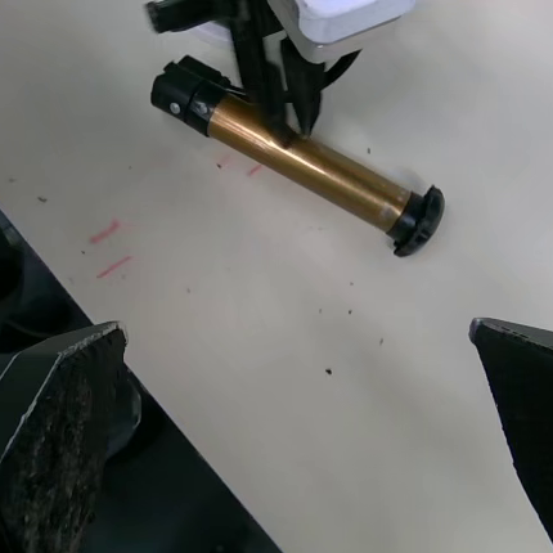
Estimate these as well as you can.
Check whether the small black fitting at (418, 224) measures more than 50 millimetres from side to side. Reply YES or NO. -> NO
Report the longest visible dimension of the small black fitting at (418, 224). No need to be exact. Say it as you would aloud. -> Forty-three millimetres
